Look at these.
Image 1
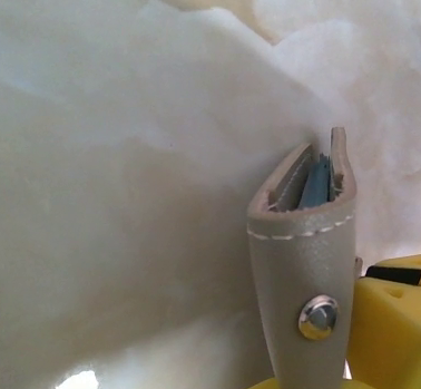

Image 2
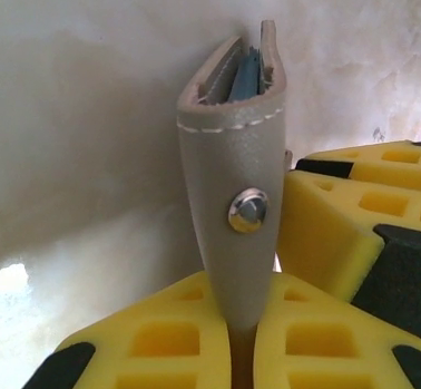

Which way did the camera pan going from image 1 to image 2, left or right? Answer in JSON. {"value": "right"}
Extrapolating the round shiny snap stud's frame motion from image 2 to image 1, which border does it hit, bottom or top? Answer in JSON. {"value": "bottom"}
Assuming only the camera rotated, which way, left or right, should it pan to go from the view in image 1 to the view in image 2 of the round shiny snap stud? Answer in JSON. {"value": "right"}
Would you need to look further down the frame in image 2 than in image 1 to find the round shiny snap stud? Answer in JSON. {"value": "no"}
